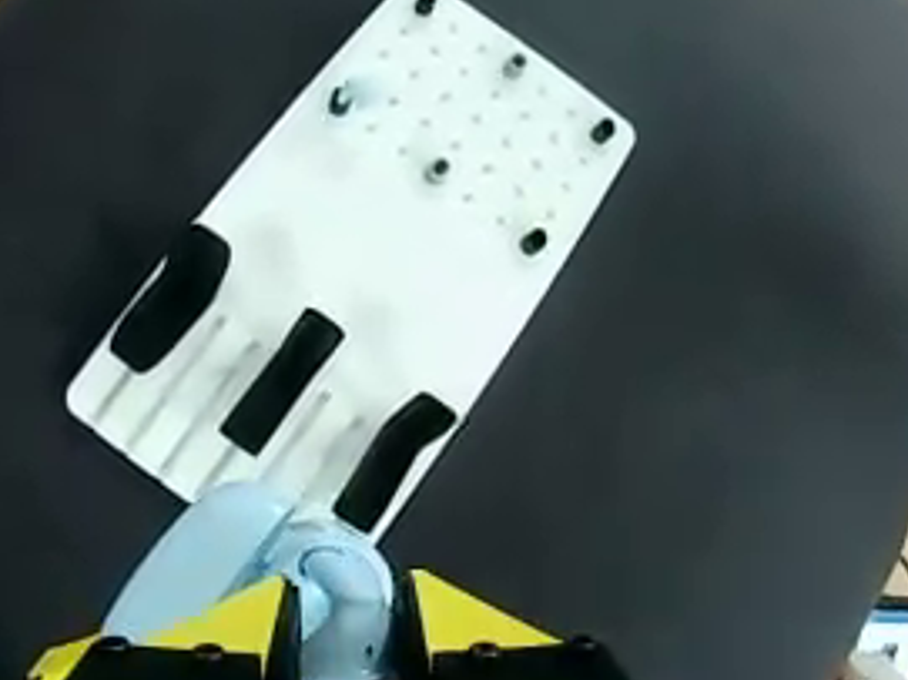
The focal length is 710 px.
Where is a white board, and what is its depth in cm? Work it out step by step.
Position in the image: (420, 216)
Endpoints: (231, 179), (491, 374)
Span in the image = √((491 − 231)² + (374 − 179)²) = 325 px
Physical span ≈ 15.8 cm
Distance from the camera = focal length × physical span ÷ span in the image = 710 × 15.8 ÷ 325 = 34.5 cm
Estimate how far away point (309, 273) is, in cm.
33.5
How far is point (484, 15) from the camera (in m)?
0.377
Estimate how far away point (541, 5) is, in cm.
38.4
